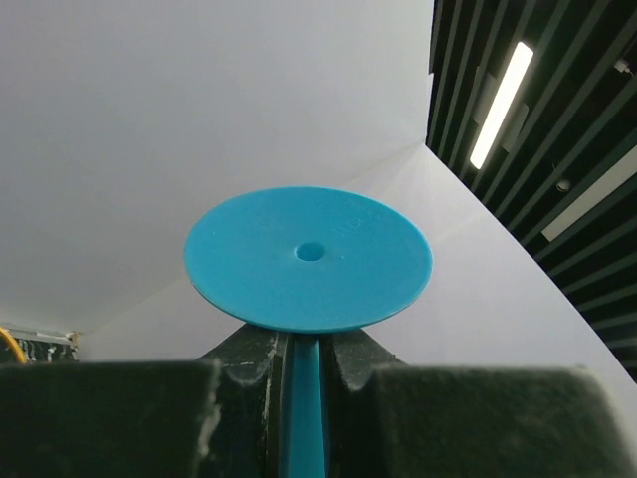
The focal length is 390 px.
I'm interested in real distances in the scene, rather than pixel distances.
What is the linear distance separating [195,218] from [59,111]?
35.1cm

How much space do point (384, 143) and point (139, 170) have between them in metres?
0.573

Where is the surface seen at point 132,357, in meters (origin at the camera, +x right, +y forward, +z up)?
(-0.411, 0.895, -0.266)

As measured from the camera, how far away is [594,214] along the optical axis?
2458 millimetres

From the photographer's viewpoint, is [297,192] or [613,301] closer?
[297,192]

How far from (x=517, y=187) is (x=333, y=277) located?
3.378m

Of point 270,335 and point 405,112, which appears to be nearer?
point 270,335

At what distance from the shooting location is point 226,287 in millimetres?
99

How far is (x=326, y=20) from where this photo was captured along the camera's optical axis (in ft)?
1.903

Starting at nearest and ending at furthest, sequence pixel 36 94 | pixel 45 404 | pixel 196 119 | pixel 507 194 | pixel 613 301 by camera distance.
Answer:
pixel 45 404 < pixel 36 94 < pixel 196 119 < pixel 613 301 < pixel 507 194

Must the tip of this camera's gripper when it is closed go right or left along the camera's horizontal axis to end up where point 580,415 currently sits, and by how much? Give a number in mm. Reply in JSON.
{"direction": "right", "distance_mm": 23}

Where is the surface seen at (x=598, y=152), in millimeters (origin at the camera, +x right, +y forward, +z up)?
(1690, 2264, 522)

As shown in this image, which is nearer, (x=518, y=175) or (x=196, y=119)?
(x=196, y=119)

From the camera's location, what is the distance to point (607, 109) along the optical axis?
207.6cm

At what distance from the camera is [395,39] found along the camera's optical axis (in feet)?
2.241

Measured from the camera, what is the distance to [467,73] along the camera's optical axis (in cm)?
301.1

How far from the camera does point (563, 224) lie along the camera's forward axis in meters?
2.761

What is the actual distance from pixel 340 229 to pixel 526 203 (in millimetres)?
3394

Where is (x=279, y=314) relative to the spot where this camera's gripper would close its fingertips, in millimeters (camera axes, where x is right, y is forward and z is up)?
(-6, -56, 2)

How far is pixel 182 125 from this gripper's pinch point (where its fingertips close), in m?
0.531

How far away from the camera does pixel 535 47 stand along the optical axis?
2365mm

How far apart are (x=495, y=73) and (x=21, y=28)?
9.932ft

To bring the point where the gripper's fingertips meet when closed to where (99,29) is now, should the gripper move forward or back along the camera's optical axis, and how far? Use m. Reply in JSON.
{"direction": "forward", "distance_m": 0.283}

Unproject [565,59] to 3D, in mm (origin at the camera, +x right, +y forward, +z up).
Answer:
(1446, 2186, 1035)

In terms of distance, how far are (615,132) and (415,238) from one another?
264.5 centimetres

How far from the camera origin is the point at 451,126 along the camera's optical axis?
3.478m

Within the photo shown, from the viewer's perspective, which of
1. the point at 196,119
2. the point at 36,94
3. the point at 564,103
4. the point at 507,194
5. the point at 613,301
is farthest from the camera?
the point at 507,194
